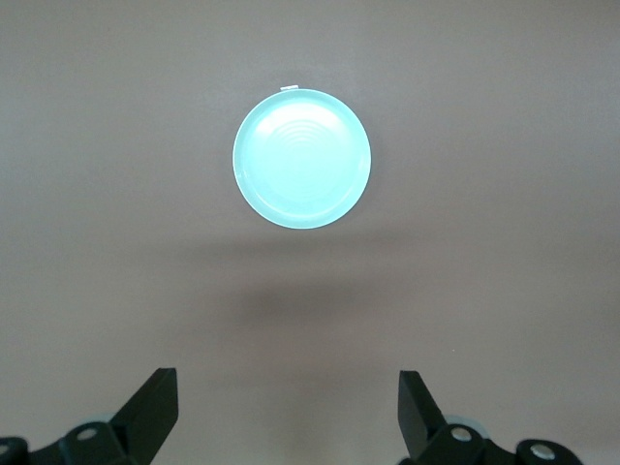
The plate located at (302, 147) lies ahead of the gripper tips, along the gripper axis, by 36 centimeters.
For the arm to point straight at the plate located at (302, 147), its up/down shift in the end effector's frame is 15 centimeters up.
